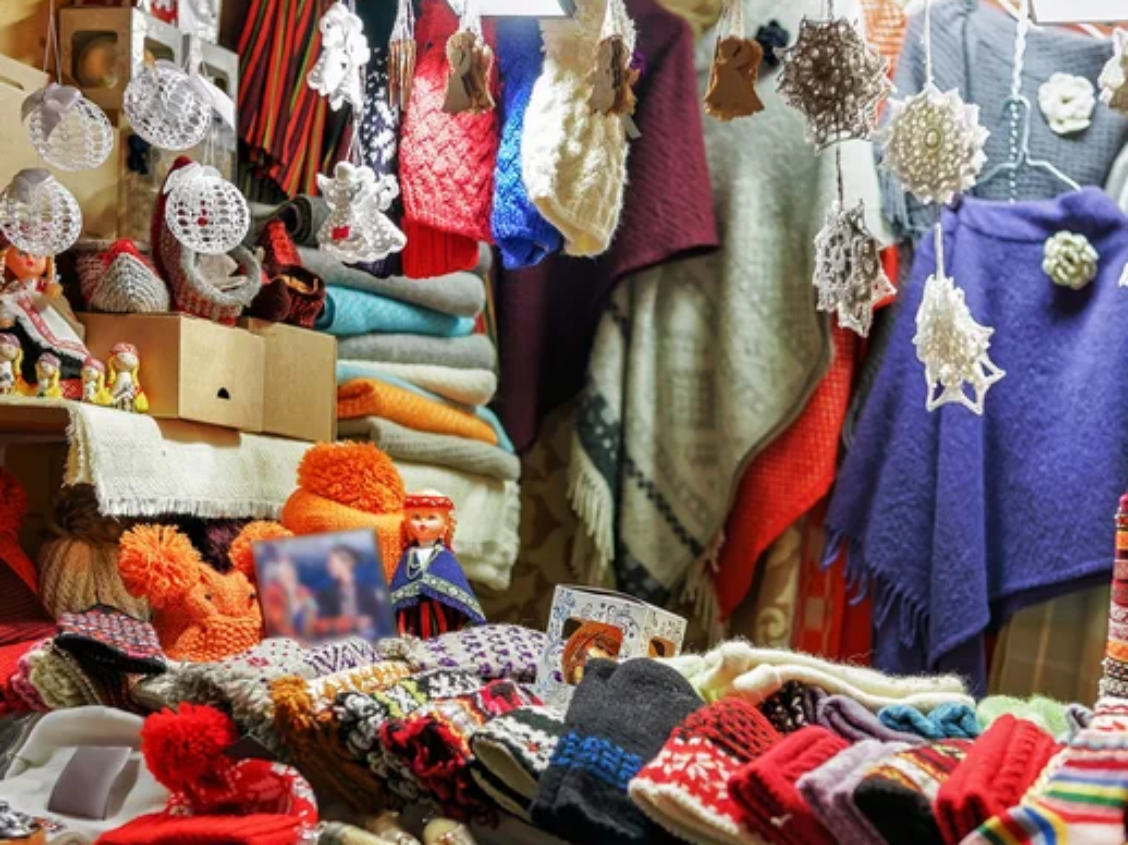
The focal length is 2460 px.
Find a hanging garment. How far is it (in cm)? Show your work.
Position in the image: (1002, 464)
Edges: (915, 669), (1085, 190)
Size in pixels = √((1085 − 915)² + (669 − 190)²) = 508 px
Real size ≈ 86.3 cm
Depth = focal length × real size ÷ size in pixels = 2460 × 86.3 ÷ 508 = 417.9 cm
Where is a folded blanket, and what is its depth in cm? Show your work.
Position in the image: (401, 288)
Edges: (301, 262), (484, 301)
Size in pixels = √((484 − 301)² + (301 − 262)²) = 187 px
Real size ≈ 32.5 cm
Depth = focal length × real size ÷ size in pixels = 2460 × 32.5 ÷ 187 = 427.5 cm
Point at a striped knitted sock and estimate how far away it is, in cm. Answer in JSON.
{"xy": [1061, 815], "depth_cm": 216.4}
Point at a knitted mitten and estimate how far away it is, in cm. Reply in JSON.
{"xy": [610, 756], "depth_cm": 241.3}
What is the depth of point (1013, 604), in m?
4.151
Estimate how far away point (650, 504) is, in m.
4.369
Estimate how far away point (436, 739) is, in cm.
253.6
